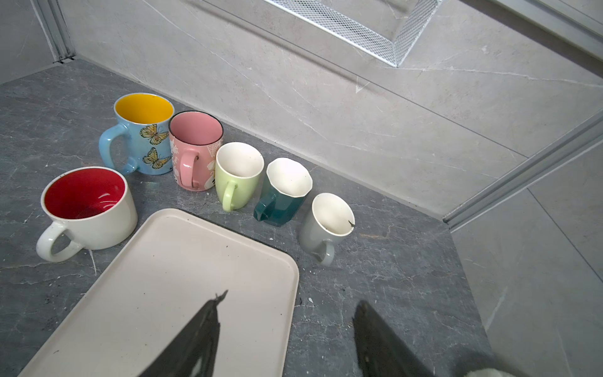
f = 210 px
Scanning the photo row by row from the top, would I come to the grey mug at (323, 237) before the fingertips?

yes

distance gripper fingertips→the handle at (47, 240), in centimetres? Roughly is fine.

32 cm

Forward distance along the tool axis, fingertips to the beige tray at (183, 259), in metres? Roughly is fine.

0.19 m

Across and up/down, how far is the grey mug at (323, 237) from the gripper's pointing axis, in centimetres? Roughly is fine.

right 5 cm / down 14 cm

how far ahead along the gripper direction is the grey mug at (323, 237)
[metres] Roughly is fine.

0.22 m

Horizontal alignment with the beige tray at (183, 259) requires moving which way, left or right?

left

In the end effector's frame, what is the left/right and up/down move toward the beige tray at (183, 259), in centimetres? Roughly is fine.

left 17 cm / down 16 cm

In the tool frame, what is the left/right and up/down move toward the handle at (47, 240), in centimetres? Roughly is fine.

left 28 cm / down 7 cm

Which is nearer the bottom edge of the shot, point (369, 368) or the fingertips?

point (369, 368)

